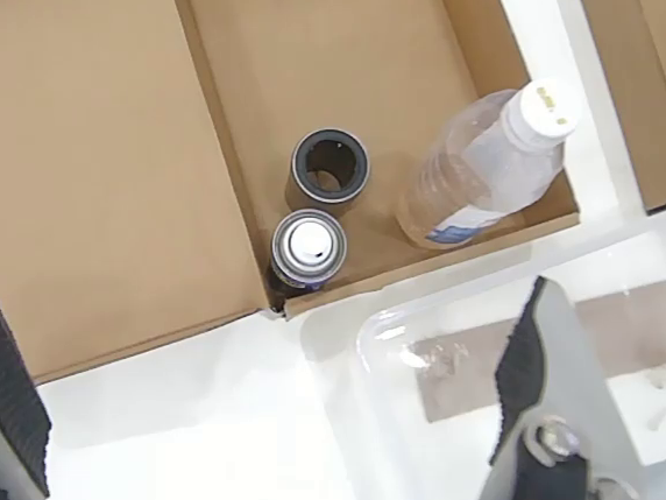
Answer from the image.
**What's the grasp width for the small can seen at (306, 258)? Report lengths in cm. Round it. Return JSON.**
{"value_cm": 4}

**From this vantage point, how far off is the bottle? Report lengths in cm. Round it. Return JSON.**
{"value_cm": 28}

